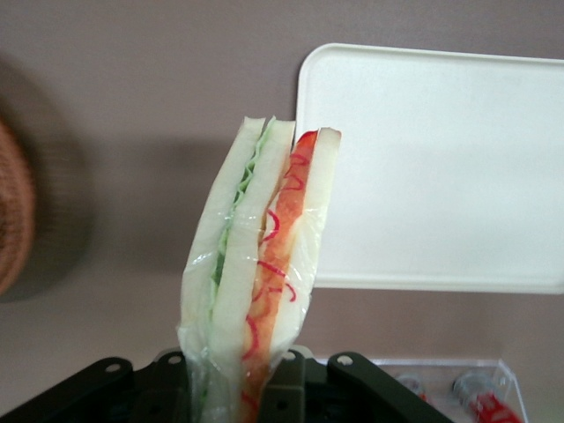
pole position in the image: No pole in view.
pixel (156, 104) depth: 35.6 cm.
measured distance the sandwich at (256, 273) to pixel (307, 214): 3.0 cm.
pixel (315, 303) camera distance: 44.3 cm.
